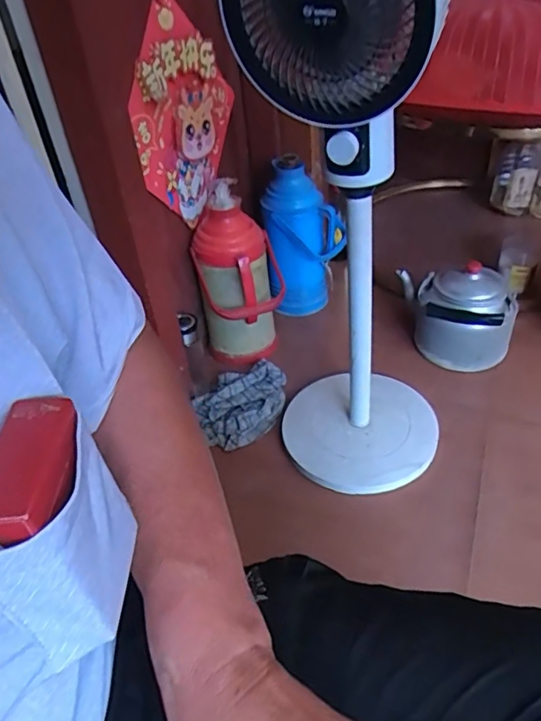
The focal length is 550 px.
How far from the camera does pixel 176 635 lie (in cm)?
26.2

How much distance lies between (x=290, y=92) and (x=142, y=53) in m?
0.399

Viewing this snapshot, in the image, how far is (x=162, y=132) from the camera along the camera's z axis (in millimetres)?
968

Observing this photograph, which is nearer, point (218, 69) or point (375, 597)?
point (375, 597)

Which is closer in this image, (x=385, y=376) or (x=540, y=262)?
(x=385, y=376)

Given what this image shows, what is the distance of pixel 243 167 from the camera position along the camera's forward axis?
123.5 centimetres

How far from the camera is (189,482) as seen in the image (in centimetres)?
32.3

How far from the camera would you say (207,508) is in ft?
1.035

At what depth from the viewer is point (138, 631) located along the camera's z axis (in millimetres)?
333

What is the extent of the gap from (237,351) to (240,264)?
0.786 feet

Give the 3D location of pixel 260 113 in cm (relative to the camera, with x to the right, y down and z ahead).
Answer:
(-2.0, -52.0, 116.0)

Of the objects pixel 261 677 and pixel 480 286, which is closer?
pixel 261 677

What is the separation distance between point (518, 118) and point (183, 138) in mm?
689

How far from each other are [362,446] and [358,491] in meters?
0.090

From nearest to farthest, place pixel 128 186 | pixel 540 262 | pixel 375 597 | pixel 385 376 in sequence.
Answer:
pixel 375 597 < pixel 128 186 < pixel 385 376 < pixel 540 262

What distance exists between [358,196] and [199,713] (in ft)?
2.088

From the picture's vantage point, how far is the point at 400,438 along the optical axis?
100.9cm

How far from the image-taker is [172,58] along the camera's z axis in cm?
93.9

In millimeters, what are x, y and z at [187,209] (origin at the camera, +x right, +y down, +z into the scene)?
(-163, -300, 1104)

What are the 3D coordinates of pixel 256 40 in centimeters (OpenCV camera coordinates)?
(-1.4, -34.0, 58.5)

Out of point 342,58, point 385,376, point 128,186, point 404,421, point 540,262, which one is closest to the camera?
point 342,58

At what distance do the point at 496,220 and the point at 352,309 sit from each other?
39.89 inches

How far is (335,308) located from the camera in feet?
4.583
